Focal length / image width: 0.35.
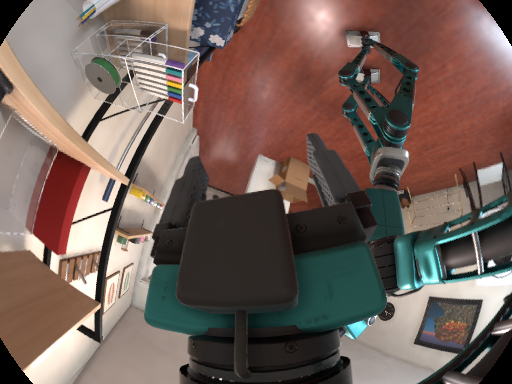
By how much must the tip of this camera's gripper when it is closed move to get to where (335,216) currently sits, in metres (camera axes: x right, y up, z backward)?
(0.035, -0.041, 0.087)

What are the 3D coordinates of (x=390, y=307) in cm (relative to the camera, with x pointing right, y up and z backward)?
(193.8, -166.4, -164.2)

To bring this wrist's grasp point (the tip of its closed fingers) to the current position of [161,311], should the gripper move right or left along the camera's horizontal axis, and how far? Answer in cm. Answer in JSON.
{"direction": "left", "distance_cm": 3.5}

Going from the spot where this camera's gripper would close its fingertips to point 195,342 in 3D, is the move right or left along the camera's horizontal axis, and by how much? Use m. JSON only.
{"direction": "left", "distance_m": 0.018}

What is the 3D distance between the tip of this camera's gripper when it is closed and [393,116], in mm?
470

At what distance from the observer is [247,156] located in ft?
8.451

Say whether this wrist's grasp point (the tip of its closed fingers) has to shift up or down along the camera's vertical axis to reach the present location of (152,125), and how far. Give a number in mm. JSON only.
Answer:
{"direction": "up", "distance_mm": 150}

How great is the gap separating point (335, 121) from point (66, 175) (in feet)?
5.761

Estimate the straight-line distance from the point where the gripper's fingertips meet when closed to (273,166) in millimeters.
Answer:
2338

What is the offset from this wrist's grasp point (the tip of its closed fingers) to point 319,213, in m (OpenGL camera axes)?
(0.029, -0.040, 0.084)

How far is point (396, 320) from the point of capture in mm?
1447

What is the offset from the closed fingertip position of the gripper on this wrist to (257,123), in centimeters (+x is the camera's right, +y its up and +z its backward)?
(1.8, 69.6, -163.3)

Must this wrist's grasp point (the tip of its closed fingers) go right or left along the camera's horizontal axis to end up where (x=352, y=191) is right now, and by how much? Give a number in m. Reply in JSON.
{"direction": "right", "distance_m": 0.054}

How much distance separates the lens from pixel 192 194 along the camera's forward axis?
12.7 centimetres

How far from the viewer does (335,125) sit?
1455mm

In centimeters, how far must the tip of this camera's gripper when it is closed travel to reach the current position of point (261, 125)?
178.3

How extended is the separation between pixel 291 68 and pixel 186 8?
1051mm

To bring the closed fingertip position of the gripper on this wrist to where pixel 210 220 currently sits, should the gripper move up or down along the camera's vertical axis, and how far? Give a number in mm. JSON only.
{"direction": "down", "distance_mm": 40}

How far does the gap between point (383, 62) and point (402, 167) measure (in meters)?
0.862

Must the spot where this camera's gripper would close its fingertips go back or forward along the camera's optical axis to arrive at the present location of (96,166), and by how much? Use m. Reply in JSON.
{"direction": "forward", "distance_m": 0.087}
